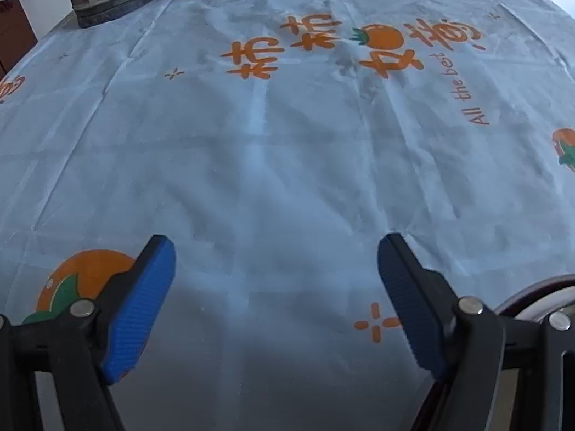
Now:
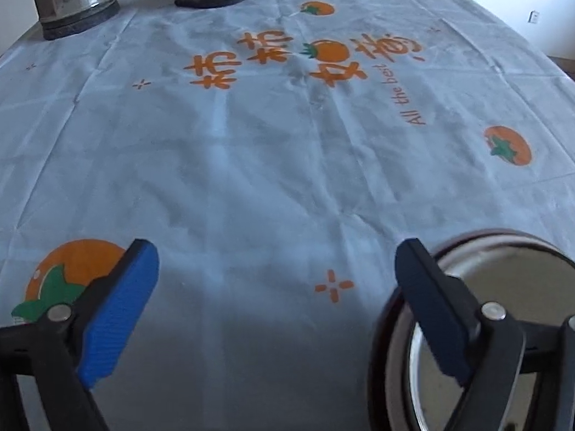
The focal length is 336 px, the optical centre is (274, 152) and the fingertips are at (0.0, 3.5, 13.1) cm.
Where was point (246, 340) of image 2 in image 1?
[268, 379]
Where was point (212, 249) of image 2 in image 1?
[239, 269]
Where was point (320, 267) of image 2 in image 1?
[363, 298]
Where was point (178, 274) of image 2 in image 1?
[198, 297]
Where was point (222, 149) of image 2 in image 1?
[258, 148]
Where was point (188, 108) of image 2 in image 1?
[223, 100]
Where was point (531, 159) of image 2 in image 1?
out of view
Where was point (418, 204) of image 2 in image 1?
[479, 222]
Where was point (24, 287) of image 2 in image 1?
[36, 297]
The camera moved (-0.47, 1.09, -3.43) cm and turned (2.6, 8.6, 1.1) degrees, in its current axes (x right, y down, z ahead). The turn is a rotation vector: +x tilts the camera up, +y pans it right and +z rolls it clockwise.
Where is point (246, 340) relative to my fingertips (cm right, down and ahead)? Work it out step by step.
In image 1: (268, 379)
Lens distortion: too large to triangulate
Depth by eye ≈ 15.6 cm
Right of the camera ≈ -1.5 cm
Down from the camera ≈ 9.9 cm
From the fingertips = (right, down, depth) - fingertips = (-1.5, 9.9, 15.6) - (0.0, 3.5, 13.1) = (-1.5, 6.4, 2.5) cm
Between the fingers? no
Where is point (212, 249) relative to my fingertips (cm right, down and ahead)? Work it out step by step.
In image 1: (239, 269)
Lens distortion: small
With the camera's turn undone = (239, 269) rotated by (-2.6, -8.6, -1.1) degrees = (188, 291)
Disparity in y = 291 - 249 = 42 px
Pixels from centre = 291 - 152 = 139 px
Depth = (focal length × move down - pixels from centre × move ahead) / disparity = (336 × 1.09 - 139 × (-3.43)) / 42 = (366.24 - (-476.77)) / 42 = 843.01 / 42 = 20.1 cm
Right of the camera ≈ -3.9 cm
Down from the camera ≈ 6.1 cm
From the fingertips = (right, down, depth) - fingertips = (-3.9, 6.1, 20.1) - (0.0, 3.5, 13.1) = (-3.9, 2.6, 7.0) cm
Between the fingers? no
